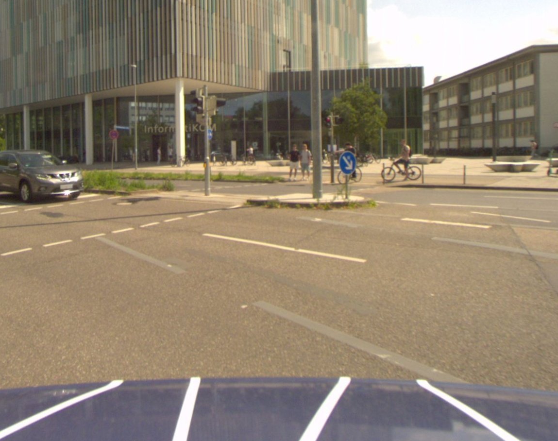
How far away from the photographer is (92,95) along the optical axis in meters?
45.6

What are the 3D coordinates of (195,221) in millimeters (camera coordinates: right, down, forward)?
(-1958, 25, 9954)

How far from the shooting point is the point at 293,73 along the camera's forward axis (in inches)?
1950

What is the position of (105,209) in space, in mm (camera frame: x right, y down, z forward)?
(-4979, -271, 11916)

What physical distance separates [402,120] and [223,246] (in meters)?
47.0

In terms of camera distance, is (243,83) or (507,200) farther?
(243,83)

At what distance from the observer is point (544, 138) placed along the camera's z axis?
5041 centimetres

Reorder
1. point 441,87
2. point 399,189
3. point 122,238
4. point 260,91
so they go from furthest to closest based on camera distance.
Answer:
point 441,87, point 260,91, point 399,189, point 122,238

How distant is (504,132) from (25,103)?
59.7 m

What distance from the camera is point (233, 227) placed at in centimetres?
929

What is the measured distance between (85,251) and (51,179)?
6691 mm

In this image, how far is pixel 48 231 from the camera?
899 cm

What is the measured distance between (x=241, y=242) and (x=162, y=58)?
35.7 m

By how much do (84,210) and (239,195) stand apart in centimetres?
583

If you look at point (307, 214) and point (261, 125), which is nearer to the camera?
point (307, 214)

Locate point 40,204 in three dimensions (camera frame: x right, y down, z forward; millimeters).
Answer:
(-7632, -425, 12964)

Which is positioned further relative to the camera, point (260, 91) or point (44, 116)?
point (44, 116)

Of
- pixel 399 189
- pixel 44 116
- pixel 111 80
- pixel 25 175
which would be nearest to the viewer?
pixel 25 175

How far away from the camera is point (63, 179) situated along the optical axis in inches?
496

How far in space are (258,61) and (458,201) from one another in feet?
123

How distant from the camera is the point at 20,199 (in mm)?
14302

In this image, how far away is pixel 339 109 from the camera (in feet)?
99.8

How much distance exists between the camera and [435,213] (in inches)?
450
